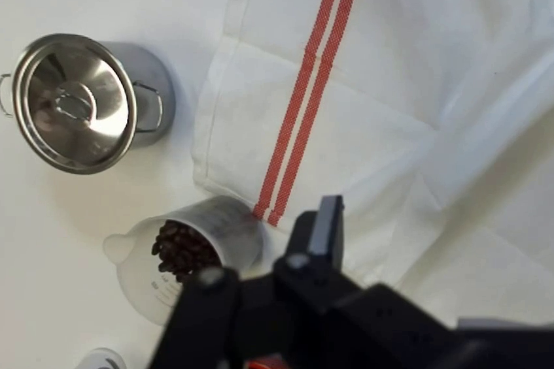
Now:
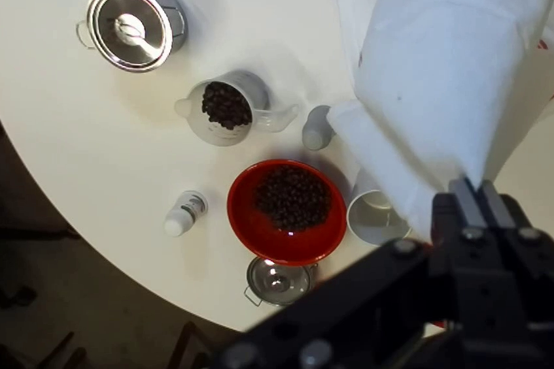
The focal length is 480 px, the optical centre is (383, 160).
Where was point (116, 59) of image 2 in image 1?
[43, 146]
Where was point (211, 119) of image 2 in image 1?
[163, 267]
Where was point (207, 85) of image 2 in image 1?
[166, 221]
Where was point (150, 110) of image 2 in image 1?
[84, 218]
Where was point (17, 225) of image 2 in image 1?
out of view
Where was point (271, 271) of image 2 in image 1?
out of view
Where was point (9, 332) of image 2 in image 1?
out of view
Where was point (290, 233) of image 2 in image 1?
out of view
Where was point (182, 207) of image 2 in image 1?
out of view
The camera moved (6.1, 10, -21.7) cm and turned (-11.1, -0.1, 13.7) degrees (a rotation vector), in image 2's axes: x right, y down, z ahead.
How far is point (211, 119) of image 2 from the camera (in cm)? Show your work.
Match in image 1: (163, 267)
Lens distortion: small
Without the rotation = (163, 267) rotated by (11.1, 0.1, -13.7) degrees = (191, 220)
Disparity in y = 220 − 119 = 101 px
Pixels from centre = 220 − 160 = 60 px
Depth = (focal length × move down − pixels from centre × move ahead) ÷ disparity = (480 × 10 − 60 × (-21.7)) ÷ 101 = (4800 − (-1302)) ÷ 101 = 6102 ÷ 101 = 60.4 cm
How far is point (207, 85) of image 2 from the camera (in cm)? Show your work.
Match in image 1: (166, 221)
Lens distortion: small
Without the rotation = (166, 221) rotated by (11.1, 0.1, -13.7) degrees = (180, 177)
Disparity in y = 177 − 85 = 92 px
Pixels from centre = 177 − 160 = 17 px
Depth = (focal length × move down − pixels from centre × move ahead) ÷ disparity = (480 × 10 − 17 × (-21.7)) ÷ 92 = (4800 − (-368.9)) ÷ 92 = 5168.9 ÷ 92 = 56.2 cm
